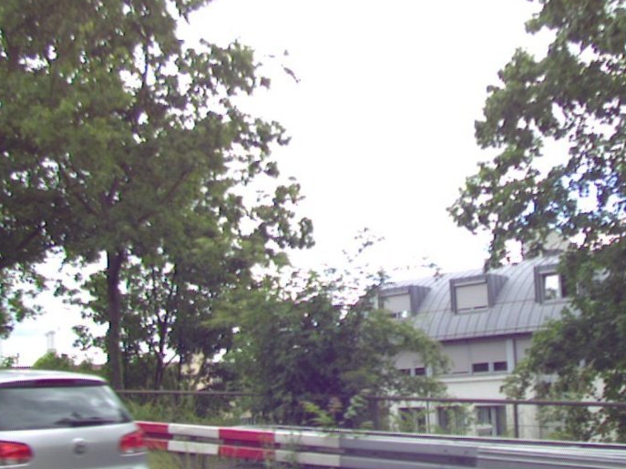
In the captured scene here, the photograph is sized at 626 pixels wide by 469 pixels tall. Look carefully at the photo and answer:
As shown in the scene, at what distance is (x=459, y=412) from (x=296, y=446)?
392cm

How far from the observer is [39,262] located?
84.0 ft

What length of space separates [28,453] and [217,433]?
4.15 ft

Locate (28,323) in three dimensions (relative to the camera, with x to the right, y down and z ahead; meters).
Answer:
(-9.62, 2.96, 31.10)

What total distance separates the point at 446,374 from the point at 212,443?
264 inches

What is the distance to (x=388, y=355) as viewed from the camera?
12496 mm

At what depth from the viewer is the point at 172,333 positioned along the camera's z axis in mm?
31704

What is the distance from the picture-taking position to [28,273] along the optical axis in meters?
26.1

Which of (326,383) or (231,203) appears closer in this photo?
(326,383)

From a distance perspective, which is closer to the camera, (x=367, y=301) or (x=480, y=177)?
(x=367, y=301)

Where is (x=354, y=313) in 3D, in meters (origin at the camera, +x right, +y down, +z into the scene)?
(0.57, 1.05, 12.38)

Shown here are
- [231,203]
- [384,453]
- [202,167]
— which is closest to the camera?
[384,453]

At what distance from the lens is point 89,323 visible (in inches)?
1327

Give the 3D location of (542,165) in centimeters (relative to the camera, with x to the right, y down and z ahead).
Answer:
(509, -146, 2022)

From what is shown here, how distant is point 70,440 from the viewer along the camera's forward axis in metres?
5.52

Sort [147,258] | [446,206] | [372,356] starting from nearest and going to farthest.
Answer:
[372,356] < [147,258] < [446,206]

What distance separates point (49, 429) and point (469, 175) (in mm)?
16043

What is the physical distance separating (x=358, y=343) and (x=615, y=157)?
9672mm

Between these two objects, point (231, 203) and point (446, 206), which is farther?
point (231, 203)

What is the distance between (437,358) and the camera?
12.5 m

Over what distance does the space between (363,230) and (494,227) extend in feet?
32.0

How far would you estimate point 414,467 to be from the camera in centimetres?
812

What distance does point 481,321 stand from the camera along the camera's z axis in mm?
44035
